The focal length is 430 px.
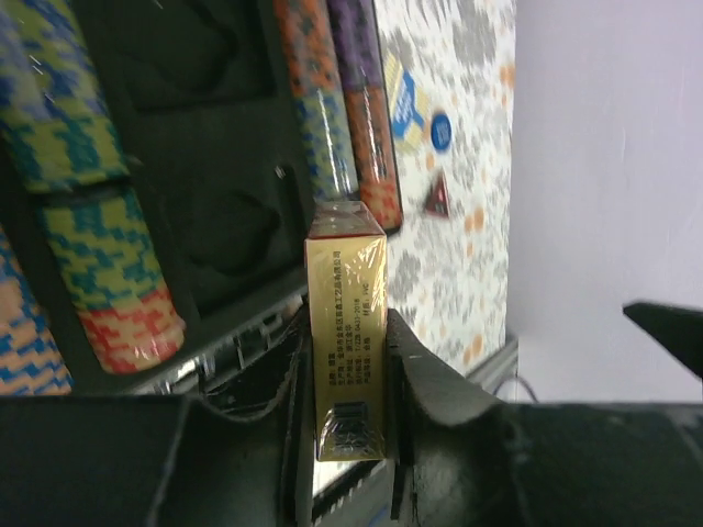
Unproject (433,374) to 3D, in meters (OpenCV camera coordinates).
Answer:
(0.016, 0.023, 0.089)

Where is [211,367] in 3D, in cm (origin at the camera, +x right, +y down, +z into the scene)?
(-9.1, 6.4, 26.8)

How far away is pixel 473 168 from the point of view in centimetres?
62.2

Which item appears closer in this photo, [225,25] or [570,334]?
[225,25]

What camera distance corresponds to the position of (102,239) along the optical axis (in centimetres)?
17.6

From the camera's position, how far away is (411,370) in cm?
9.1

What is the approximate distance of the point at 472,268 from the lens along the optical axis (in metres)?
0.65

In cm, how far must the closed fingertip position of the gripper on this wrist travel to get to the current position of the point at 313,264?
4.6

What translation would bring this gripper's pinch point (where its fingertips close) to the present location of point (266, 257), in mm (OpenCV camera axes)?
(-57, -24, 130)

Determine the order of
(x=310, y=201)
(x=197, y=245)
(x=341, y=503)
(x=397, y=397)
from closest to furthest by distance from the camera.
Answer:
(x=397, y=397), (x=197, y=245), (x=310, y=201), (x=341, y=503)

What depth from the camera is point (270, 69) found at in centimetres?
25.5

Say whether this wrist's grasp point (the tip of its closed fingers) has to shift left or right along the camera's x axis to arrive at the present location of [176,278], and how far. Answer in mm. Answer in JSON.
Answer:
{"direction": "left", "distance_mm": 89}

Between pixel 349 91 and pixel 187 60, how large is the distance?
4.57 inches

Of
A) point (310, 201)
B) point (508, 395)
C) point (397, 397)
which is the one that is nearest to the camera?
point (397, 397)

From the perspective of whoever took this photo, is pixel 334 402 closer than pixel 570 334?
Yes

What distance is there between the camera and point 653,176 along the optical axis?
67.5cm

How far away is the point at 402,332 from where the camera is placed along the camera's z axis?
4.71 inches

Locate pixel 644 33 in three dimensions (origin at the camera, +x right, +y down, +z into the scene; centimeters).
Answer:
(43.5, -35.2, 64.8)

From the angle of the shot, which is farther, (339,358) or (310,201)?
(310,201)

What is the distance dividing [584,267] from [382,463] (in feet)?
1.68

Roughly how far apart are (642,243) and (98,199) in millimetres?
778

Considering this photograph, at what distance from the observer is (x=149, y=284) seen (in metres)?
0.19

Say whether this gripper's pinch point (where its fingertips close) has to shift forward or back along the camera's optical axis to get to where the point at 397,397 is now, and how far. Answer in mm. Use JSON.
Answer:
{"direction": "back", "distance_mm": 49}

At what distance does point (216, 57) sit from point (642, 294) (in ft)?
2.45

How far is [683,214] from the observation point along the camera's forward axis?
2.165ft

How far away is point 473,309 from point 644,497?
0.66 meters

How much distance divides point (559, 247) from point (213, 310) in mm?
700
